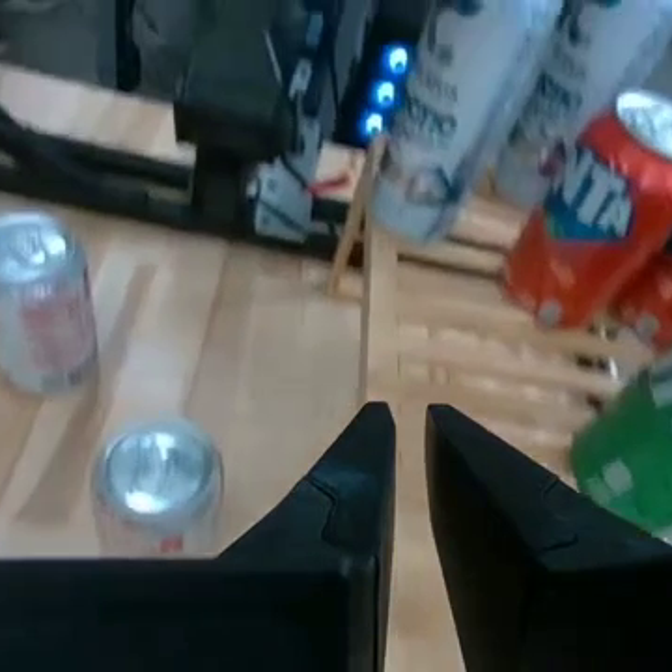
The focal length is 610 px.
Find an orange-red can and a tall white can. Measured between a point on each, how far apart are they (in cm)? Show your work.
Orange-red can: pixel (635, 174), depth ≈ 27.2 cm
Tall white can: pixel (486, 36), depth ≈ 24.0 cm
Difference in the image plane ≈ 8.7 cm
Depth difference = 27.2 - 24.0 = 3.2 cm
Straight-line distance = √(difference in the image plane² + depth difference²) = √(8.7² + 3.2²) = 9.3 cm
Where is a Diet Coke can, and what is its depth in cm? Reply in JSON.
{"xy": [28, 277], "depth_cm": 34.2}
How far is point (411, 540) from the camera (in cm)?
25.6
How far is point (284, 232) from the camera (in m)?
0.562
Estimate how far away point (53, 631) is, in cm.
3.5
